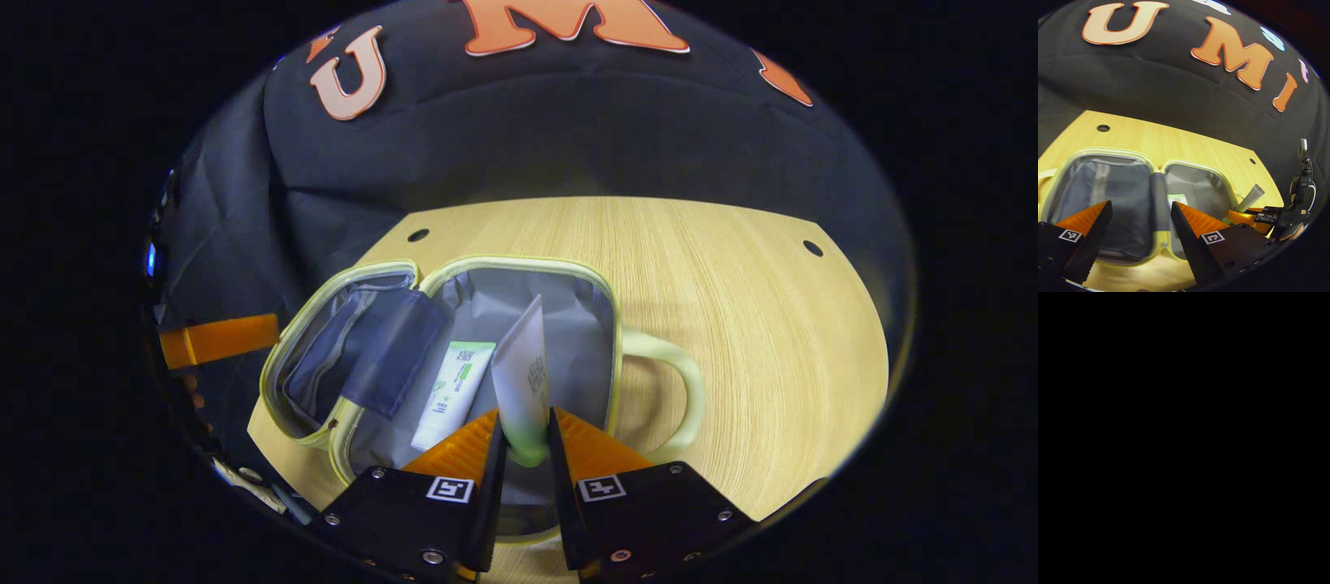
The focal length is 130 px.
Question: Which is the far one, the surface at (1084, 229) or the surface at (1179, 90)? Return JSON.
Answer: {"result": "surface at (1179, 90)"}

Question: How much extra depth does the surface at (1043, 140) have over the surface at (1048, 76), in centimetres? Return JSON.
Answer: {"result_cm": 12.2}

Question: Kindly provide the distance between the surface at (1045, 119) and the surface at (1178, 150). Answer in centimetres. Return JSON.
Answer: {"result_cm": 72.8}

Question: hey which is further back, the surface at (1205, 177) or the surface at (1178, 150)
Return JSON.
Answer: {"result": "surface at (1178, 150)"}

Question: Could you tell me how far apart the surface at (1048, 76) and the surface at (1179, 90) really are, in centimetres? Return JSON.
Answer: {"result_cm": 63.0}

